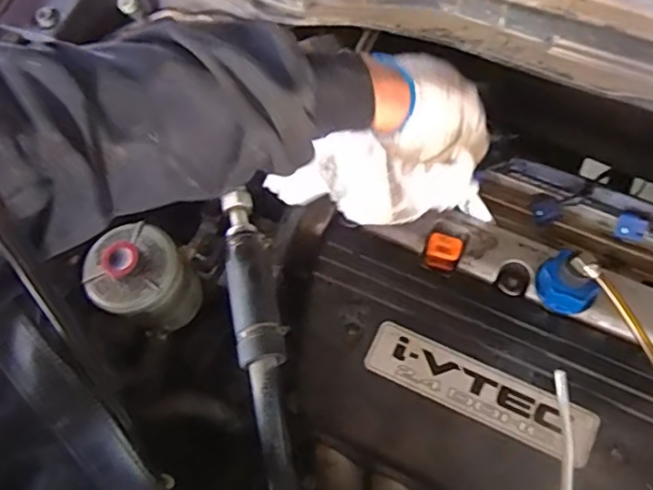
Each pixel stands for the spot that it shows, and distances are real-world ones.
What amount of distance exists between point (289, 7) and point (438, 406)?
1.461 feet

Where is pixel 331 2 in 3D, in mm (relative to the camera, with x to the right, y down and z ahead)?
(5, -260, 635)

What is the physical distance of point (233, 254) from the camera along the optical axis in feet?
1.874

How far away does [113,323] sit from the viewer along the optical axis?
0.625m

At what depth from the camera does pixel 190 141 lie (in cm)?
40.6

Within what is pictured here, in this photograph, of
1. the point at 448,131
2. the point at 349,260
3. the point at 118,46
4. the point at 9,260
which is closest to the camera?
the point at 9,260

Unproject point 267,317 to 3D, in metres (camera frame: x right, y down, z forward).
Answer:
(-0.052, 0.065, 0.533)

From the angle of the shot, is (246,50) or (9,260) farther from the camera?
(246,50)

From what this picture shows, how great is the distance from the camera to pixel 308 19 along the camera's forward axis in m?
0.640

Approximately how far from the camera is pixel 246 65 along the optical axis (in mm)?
402

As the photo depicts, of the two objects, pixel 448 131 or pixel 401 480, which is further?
pixel 401 480

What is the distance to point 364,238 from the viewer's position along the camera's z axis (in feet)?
2.112

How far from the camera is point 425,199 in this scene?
1.896 ft

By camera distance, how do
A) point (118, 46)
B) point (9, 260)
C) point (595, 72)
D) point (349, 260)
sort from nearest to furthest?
point (9, 260) < point (118, 46) < point (595, 72) < point (349, 260)

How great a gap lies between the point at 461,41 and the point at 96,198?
386 millimetres

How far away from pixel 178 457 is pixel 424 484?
0.382m

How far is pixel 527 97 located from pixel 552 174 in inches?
18.49

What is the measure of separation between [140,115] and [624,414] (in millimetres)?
486

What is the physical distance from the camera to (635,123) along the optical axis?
3.384ft

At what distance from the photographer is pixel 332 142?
0.560 metres

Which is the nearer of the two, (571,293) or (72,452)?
(72,452)

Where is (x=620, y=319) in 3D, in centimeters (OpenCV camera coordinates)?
(29.4, 7.4, 57.7)

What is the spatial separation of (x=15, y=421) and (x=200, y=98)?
32.2 centimetres
